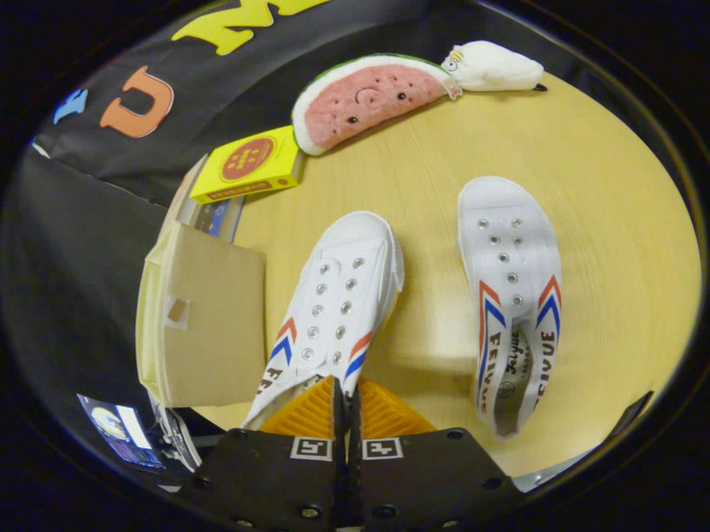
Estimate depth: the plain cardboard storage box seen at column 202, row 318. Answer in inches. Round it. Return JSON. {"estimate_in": 10}
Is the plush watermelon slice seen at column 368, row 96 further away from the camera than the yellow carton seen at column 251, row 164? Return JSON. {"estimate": false}
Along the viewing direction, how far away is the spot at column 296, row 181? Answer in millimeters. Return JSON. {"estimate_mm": 378}
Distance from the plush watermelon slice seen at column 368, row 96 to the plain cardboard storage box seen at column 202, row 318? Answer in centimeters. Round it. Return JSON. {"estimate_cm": 42}
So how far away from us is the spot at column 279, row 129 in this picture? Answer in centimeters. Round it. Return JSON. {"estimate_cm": 41}
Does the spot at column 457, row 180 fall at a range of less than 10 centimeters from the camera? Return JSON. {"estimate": false}
